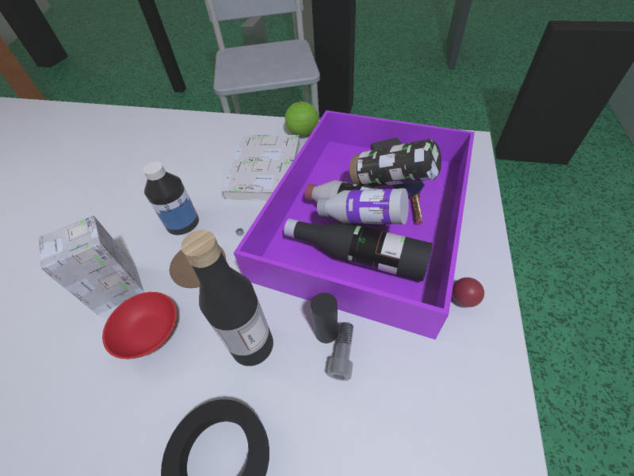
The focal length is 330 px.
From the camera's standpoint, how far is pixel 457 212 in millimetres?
524

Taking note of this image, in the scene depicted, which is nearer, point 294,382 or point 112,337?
point 294,382

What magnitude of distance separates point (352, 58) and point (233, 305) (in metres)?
1.81

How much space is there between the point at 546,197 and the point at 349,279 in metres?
1.39

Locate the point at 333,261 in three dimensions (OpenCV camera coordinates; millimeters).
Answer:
(27, 39, 553)

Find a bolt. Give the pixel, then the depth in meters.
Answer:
(417, 208), 0.598 meters

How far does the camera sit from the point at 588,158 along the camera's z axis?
1641 mm

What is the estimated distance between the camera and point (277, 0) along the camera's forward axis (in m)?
1.48

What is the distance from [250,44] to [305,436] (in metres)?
2.71

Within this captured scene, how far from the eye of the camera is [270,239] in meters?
0.58

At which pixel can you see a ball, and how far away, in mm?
(467,292), 463 mm

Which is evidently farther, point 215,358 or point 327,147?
point 327,147

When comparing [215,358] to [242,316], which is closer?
[242,316]

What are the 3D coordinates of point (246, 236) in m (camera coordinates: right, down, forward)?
(-0.106, -0.002, 0.503)

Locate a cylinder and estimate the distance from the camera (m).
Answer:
[325,317], 0.406 m

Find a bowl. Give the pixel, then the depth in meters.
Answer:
[139, 325], 0.498 meters

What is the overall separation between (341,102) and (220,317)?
70.80 inches

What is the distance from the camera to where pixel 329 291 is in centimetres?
46.8

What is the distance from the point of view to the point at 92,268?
18.07 inches

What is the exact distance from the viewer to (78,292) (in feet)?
1.55

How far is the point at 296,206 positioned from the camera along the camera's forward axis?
639 mm
